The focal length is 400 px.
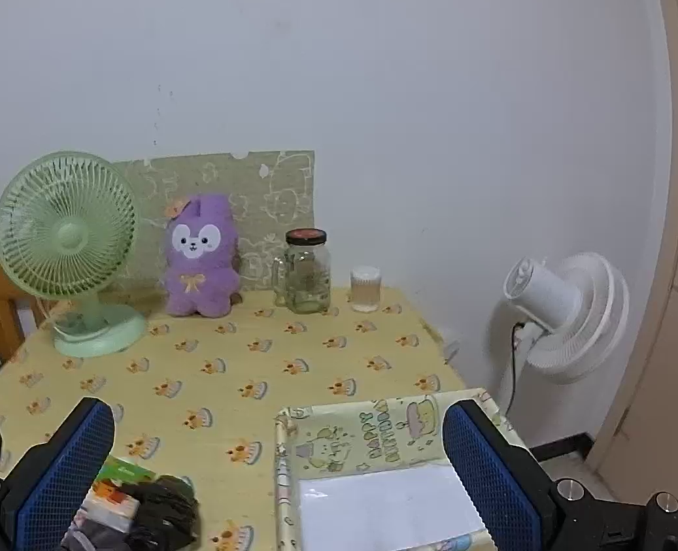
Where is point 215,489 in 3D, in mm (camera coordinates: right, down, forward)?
(-115, 211, 342)

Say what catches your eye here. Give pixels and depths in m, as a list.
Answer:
- white liner sheet (386, 508): 0.323 m

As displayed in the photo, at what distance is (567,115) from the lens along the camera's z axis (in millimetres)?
798

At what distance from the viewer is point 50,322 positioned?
0.63 meters

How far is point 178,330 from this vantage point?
645 mm

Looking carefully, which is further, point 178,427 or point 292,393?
point 292,393

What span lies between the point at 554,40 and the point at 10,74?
3.941ft

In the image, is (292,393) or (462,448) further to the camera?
(292,393)

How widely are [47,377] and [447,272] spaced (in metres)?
0.80

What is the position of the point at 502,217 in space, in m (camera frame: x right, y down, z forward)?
(0.373, -0.131, 0.857)

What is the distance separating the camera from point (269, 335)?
64.2 centimetres

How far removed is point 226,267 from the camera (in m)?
0.70

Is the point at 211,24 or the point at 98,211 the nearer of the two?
the point at 98,211

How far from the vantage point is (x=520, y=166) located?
82.2 cm

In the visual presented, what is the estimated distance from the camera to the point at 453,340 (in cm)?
94.6

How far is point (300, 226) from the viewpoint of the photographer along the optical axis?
31.01 inches

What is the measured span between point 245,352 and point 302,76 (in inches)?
19.86

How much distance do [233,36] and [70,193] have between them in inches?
16.62
